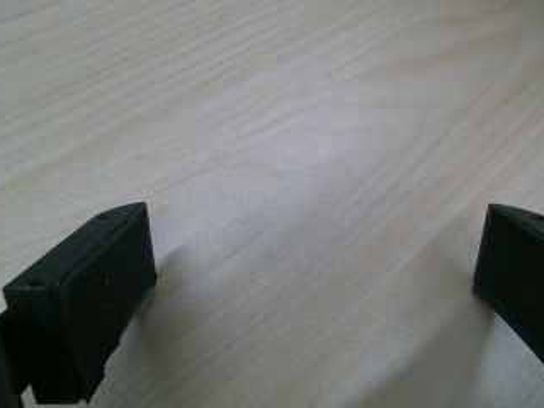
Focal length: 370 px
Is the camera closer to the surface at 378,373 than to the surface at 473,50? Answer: yes
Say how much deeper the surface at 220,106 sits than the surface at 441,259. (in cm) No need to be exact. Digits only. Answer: 3
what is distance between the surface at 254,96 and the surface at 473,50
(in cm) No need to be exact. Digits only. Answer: 9
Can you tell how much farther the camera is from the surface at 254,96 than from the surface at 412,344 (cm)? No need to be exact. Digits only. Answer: 4
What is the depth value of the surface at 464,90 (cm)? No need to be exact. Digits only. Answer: 14
